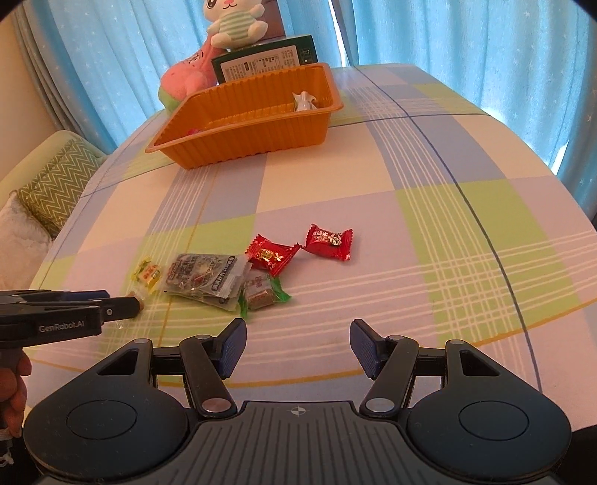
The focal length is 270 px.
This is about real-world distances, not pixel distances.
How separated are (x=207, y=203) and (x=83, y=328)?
0.697ft

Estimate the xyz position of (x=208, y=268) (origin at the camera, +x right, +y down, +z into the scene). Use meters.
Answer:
(-0.072, 0.008, 0.218)

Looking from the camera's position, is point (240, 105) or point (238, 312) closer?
point (238, 312)

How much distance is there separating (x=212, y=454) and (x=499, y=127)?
0.498 meters

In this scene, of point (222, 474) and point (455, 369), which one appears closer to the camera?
point (222, 474)

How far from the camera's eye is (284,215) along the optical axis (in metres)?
0.277

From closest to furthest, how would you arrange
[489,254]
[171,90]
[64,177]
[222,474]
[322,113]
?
[222,474] → [489,254] → [322,113] → [171,90] → [64,177]

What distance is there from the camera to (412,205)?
0.251 metres

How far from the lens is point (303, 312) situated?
0.668 ft

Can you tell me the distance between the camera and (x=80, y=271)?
296 millimetres

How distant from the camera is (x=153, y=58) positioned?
2.419 ft

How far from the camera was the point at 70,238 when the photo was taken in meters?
0.358

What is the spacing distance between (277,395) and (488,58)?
0.954 m

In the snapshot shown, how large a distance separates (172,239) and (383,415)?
11.38 inches

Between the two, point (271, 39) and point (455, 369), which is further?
point (271, 39)

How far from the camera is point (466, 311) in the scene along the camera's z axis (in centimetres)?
17.4

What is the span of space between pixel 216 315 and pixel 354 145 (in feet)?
0.872

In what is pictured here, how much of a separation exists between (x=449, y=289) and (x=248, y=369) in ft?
0.520

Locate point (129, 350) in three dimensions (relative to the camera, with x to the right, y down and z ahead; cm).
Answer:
(-5.5, 3.0, 7.6)

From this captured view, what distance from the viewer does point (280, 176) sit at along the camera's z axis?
1.053 ft

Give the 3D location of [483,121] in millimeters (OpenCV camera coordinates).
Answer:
(296, -217, 334)

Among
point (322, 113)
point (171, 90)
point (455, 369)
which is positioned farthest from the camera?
point (171, 90)

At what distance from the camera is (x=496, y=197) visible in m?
0.235
